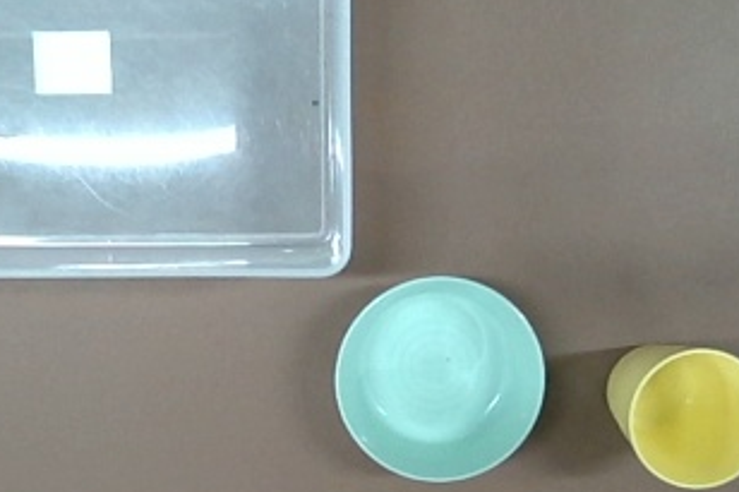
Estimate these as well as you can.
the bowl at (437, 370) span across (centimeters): 12.2
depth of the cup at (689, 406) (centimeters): 56.1
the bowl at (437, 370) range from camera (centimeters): 57.5
